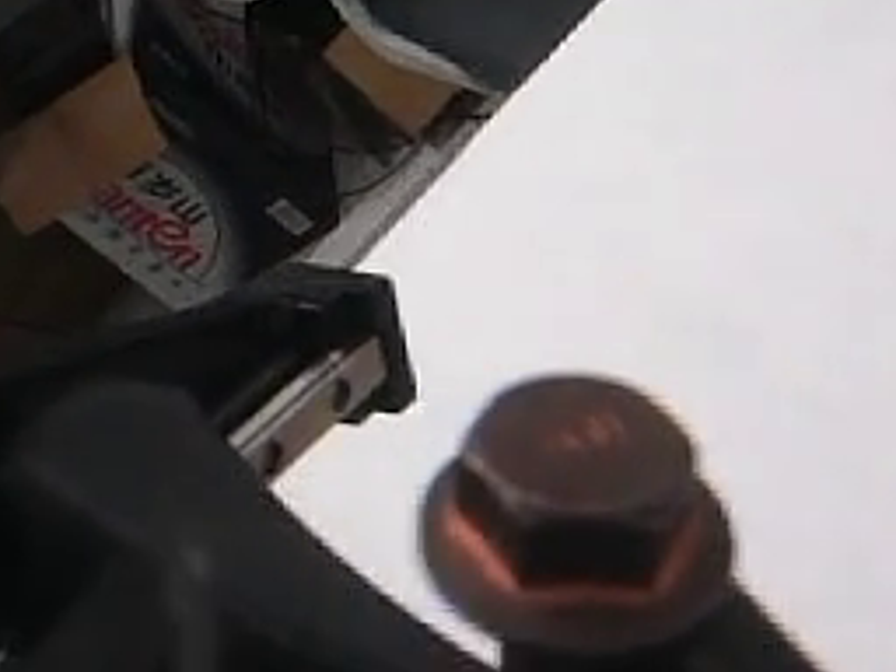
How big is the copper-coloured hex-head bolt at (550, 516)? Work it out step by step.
True size ≈ 1.8 cm
Endpoints: (425, 516), (726, 516)
Size in pixels = 726 − 425 = 301 px
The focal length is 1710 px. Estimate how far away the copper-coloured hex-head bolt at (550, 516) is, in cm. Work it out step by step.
Depth = focal length × true size ÷ size in pixels = 1710 × 1.8 ÷ 301 = 10.2 cm
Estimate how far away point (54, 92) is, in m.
2.100
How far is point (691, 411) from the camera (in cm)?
56.2
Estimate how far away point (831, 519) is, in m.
0.503
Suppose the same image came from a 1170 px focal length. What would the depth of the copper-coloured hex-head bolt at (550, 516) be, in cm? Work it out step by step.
Depth = focal length × true size ÷ size in pixels = 1170 × 1.8 ÷ 301 = 7.0 cm
